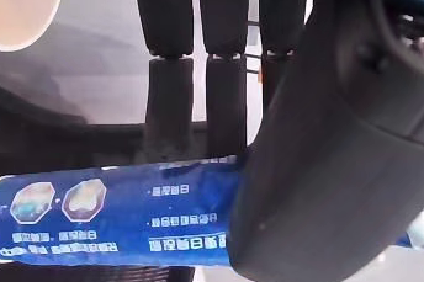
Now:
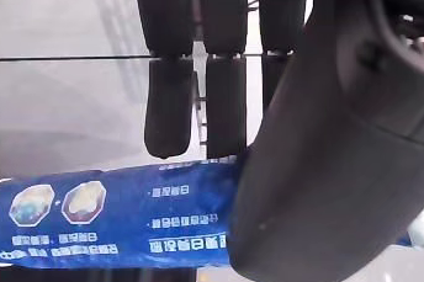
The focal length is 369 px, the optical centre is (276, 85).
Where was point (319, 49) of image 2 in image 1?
on the gripper
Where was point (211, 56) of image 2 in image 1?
on the gripper
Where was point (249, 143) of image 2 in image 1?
on the gripper
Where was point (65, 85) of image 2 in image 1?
moved
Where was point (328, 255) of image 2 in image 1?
on the gripper
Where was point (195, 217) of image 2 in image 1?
on the gripper
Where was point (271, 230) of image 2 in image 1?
on the gripper
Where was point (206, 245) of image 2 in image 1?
on the gripper
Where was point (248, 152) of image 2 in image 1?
on the gripper
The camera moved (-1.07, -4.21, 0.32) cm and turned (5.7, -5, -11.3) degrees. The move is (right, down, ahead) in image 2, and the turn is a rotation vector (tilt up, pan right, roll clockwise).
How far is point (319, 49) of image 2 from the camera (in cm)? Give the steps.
In image 1: it moves with the camera, so can't triangulate
Estimated depth: about 13.8 cm
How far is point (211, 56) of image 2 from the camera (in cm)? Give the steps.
In image 1: it moves with the camera, so can't triangulate
Estimated depth: about 5.5 cm
